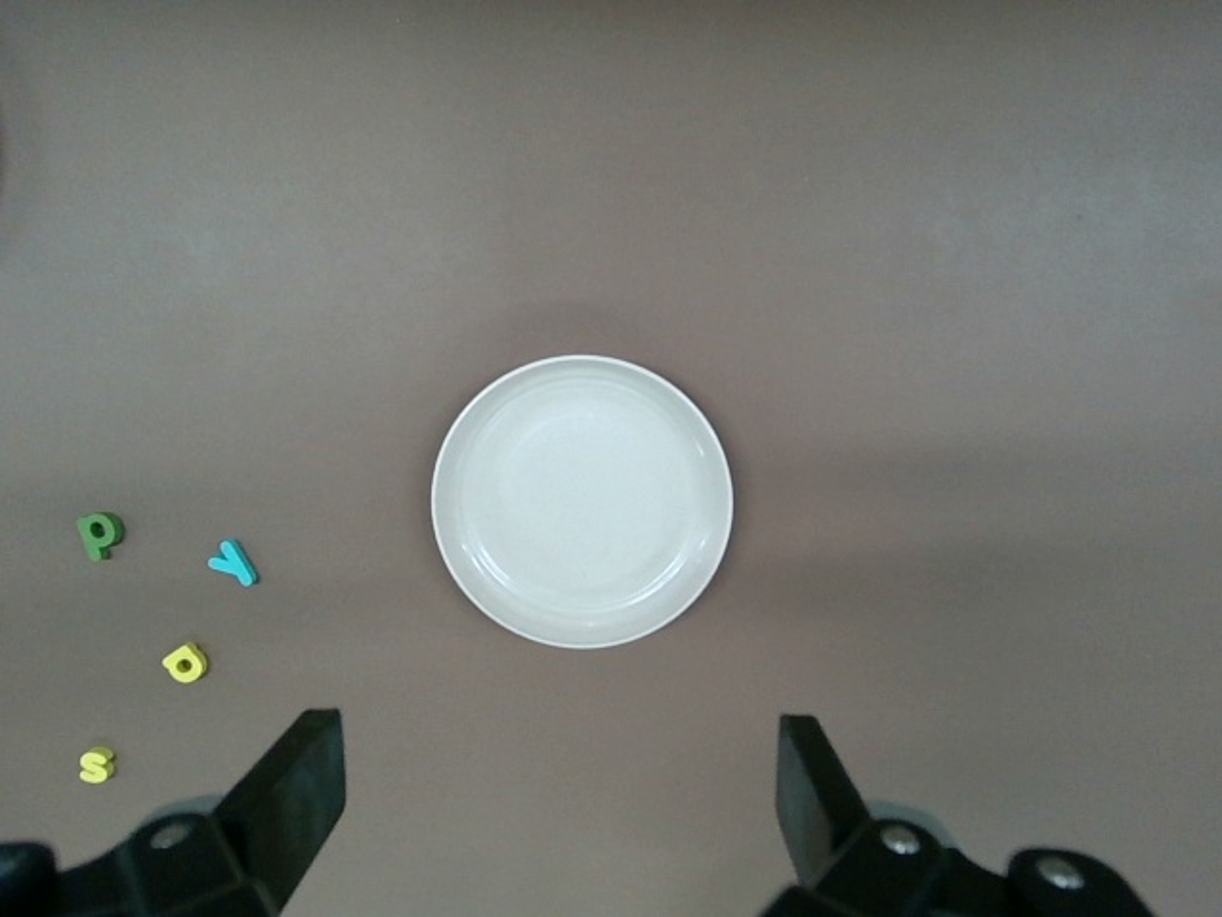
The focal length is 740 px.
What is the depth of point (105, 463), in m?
0.510
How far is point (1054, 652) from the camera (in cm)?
52.5
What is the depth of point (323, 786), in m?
0.140
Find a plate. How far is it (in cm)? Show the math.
Pixel: (583, 495)
Edge pixels: (432, 501), (732, 501)
Span in pixels = 732 - 432 = 300 px
Physical span: about 19.8 cm
Distance from the camera = focal length * physical span / span in pixels = 740 * 19.8 / 300 = 48.8 cm
